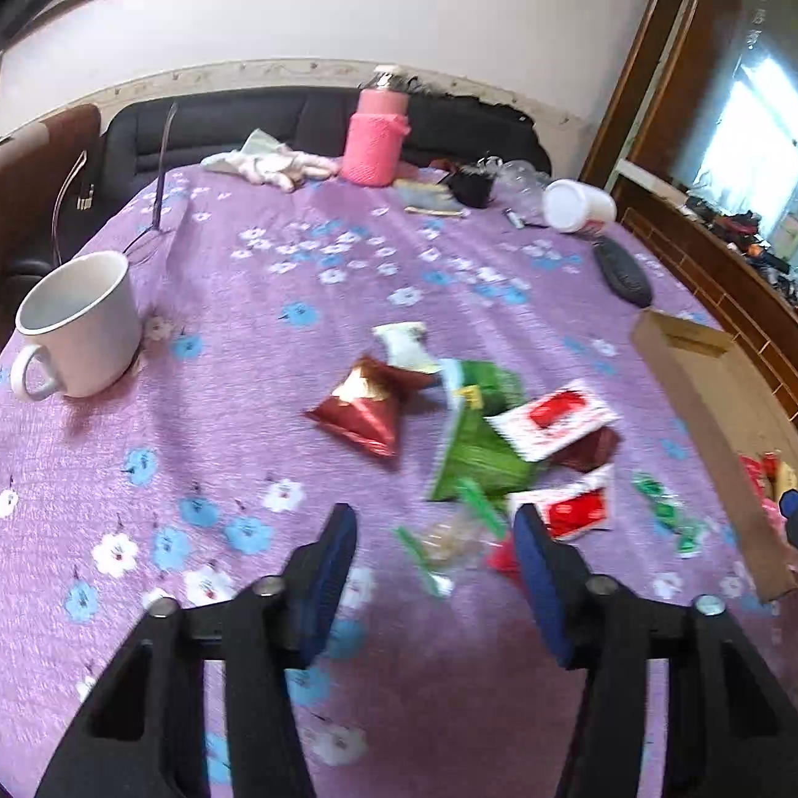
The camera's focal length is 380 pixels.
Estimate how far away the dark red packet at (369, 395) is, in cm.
20.1
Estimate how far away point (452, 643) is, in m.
0.145
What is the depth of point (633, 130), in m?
1.104
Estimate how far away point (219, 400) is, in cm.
19.4
